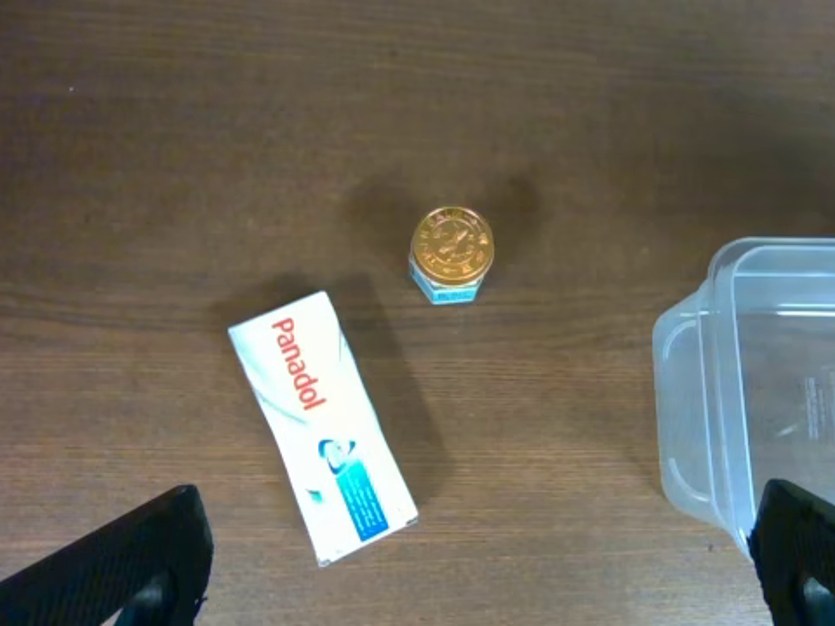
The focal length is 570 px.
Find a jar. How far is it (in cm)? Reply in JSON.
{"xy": [453, 253], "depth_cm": 27.1}
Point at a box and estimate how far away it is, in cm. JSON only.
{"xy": [320, 426], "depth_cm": 26.5}
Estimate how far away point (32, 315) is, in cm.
29.4
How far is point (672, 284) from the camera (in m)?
0.334
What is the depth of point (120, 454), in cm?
28.3
